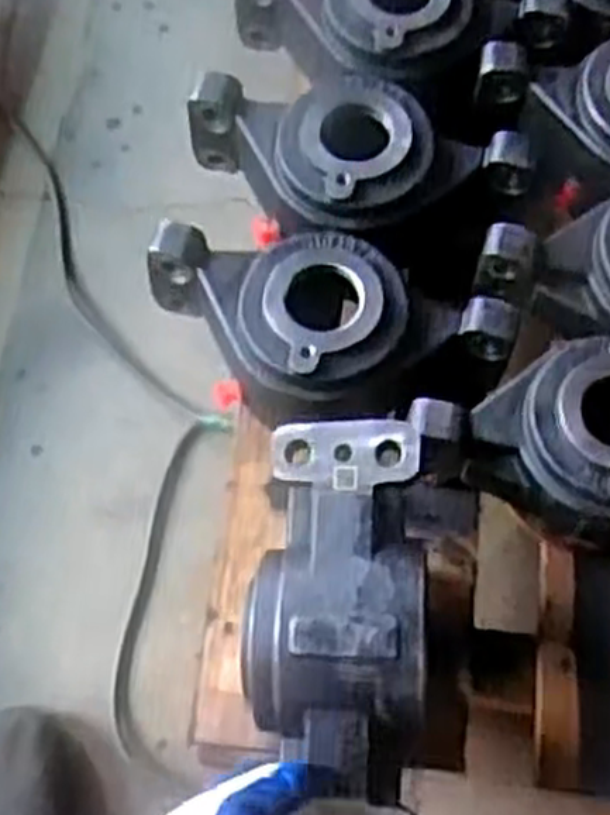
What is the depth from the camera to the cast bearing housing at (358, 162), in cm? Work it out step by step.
Opposite edges: (192, 149), (528, 155)
Physical size across the view ≈ 22.0 cm
Size in the image = √((528 - 192)² + (155 - 149)²) = 336 px
Focal length ≈ 1080 px
Distance = focal length · physical size / size in the image = 1080 · 22.0 / 336 = 70.7 cm
